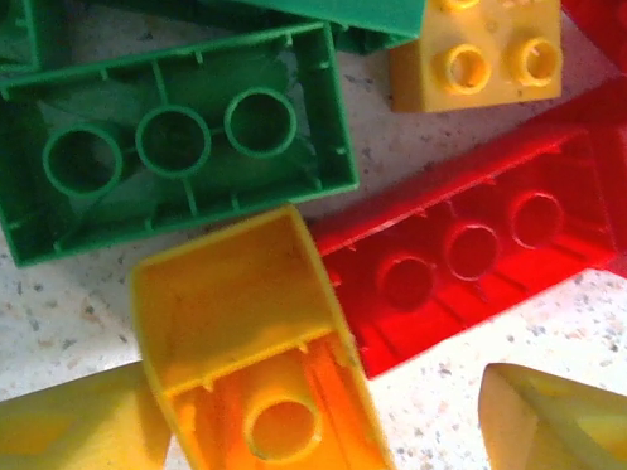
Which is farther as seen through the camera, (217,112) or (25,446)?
(217,112)

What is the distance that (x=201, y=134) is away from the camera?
9.2cm

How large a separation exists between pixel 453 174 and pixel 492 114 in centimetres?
2.3

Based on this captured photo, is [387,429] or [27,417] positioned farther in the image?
[387,429]

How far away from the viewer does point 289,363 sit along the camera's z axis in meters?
0.09

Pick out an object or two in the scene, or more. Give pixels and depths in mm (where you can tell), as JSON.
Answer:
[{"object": "long red brick", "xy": [471, 247], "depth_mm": 105}, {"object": "upside-down hollow orange-yellow brick", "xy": [256, 361]}, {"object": "upside-down green brick", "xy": [168, 139], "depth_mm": 97}]

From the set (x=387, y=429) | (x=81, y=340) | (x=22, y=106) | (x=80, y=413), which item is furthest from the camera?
(x=387, y=429)

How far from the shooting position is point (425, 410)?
138 mm

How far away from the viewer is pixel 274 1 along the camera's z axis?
2.97 inches

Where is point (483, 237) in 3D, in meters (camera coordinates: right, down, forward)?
(0.036, 0.000, 0.104)

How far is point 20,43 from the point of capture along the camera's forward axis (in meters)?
0.09

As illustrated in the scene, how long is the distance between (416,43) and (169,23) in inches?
2.03

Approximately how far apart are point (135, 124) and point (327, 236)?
0.150 ft

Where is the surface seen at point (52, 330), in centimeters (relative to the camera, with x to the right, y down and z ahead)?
(-5.9, 2.2, 11.3)

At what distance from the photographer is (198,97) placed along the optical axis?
0.10 m

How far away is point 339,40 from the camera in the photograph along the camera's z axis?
0.332ft

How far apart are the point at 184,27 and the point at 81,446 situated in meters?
0.08

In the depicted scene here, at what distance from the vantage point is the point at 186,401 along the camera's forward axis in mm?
81
